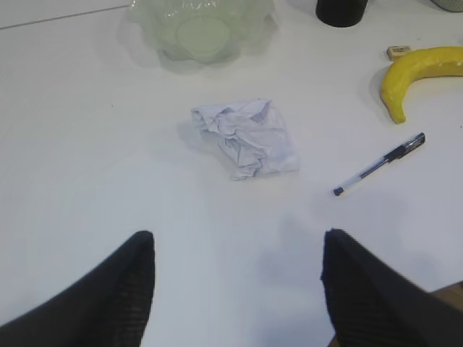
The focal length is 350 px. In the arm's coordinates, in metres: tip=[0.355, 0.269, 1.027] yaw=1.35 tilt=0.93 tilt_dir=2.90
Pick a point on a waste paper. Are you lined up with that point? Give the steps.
Waste paper: pixel (245, 137)
Going straight down, the gripper lands at: (228, 340)
Gap right in the image ~ 0.016 m
Gap up in the image ~ 0.198 m
Image right, in the arm's axes = (cos(yaw), sin(yaw)) = (cos(1.35), sin(1.35)) = (0.219, 0.976)
Image up, in the arm's axes = (-sin(yaw), cos(yaw)) = (-0.976, 0.219)
Move = gap right * image right + gap up * image up = 0.016 * (0.219, 0.976) + 0.198 * (-0.976, 0.219) = (-0.190, 0.059) m
Target = tip + move = (0.355, 0.269) + (-0.190, 0.059) = (0.165, 0.328) m
Length of the move = sqrt((-0.190)**2 + 0.059**2) = 0.199 m
Lined up (within 0.02 m)? 0.199 >= 0.02, so no
